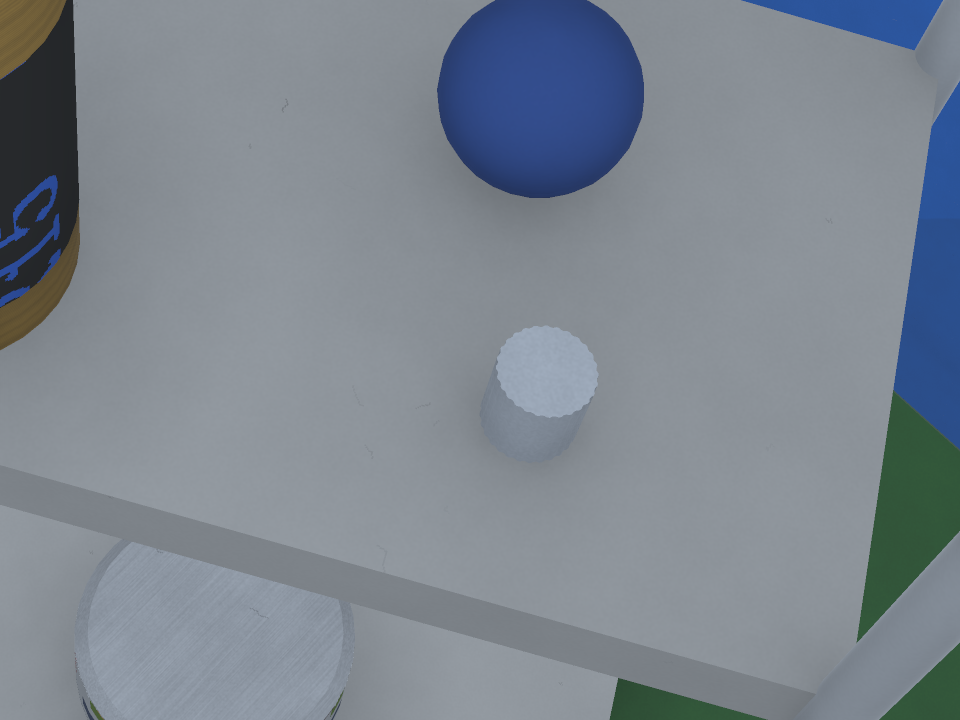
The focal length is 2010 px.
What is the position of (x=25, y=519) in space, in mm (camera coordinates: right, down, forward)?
(-148, 52, 653)

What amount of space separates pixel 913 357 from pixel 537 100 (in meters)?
0.746

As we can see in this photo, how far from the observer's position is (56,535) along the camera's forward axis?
2.141ft

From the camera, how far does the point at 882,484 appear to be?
0.731m

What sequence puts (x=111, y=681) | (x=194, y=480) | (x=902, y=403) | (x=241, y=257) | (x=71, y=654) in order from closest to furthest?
(x=194, y=480) → (x=241, y=257) → (x=111, y=681) → (x=71, y=654) → (x=902, y=403)

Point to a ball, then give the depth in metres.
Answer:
(540, 95), 0.367 metres

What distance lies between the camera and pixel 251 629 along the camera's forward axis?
2.004 ft

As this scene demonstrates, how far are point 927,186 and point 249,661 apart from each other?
51.1 cm

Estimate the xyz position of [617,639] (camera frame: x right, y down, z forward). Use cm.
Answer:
(2.5, 5.0, 35.8)

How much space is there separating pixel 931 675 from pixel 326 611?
0.222m

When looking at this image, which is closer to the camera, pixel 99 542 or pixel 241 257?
pixel 241 257

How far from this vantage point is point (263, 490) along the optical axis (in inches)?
14.19

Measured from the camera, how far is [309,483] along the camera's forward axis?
0.362 meters

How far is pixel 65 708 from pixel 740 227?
1.041 ft

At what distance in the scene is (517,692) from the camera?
652 mm

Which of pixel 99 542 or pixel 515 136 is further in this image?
pixel 99 542

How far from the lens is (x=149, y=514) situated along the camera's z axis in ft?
1.176

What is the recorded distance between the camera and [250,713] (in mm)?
598
